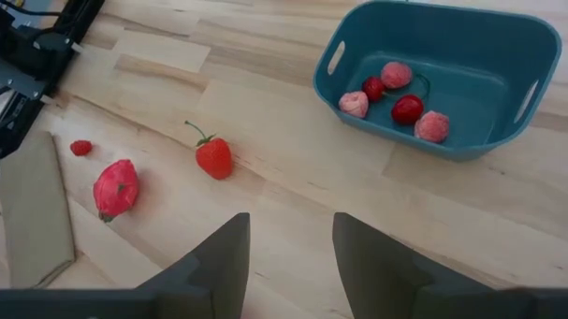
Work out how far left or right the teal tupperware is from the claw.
right 16.7cm
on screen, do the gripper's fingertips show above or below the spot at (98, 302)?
above
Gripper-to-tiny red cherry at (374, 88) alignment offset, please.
right 8.8cm, up 2.9cm
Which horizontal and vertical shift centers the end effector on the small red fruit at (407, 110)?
right 10.9cm, up 1.3cm
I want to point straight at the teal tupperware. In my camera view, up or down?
up
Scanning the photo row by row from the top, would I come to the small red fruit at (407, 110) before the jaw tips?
yes
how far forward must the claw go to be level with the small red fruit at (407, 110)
16.5cm
